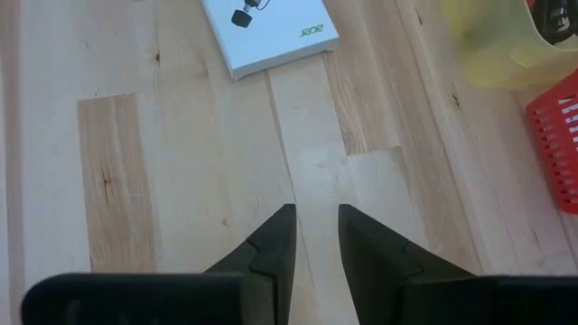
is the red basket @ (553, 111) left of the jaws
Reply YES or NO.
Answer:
NO
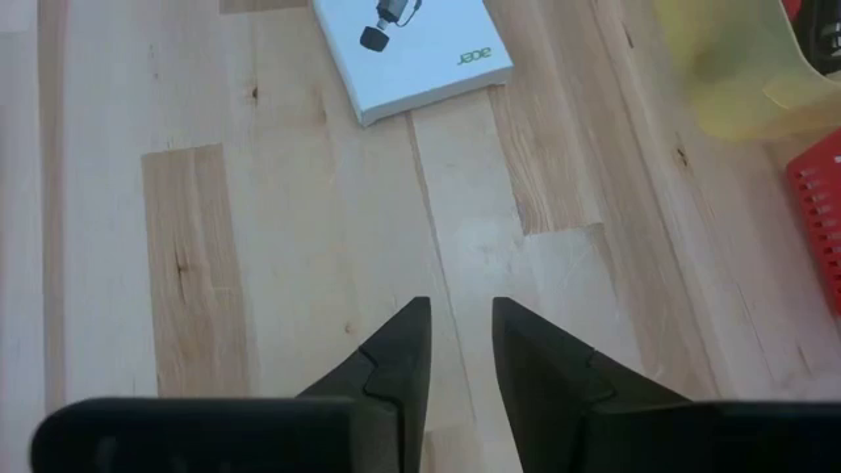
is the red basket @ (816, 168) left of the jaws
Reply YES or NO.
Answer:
NO
